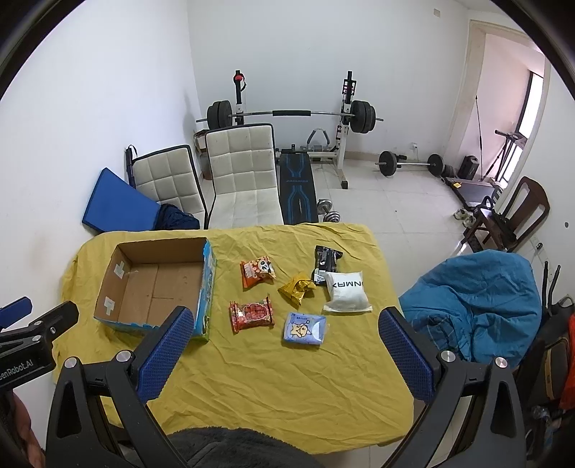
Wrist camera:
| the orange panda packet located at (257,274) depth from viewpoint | 60 cm |
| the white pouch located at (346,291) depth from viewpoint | 53 cm |
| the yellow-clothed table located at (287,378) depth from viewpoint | 45 cm |
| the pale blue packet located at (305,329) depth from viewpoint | 49 cm |
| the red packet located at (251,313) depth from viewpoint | 53 cm |
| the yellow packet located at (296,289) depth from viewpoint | 57 cm |
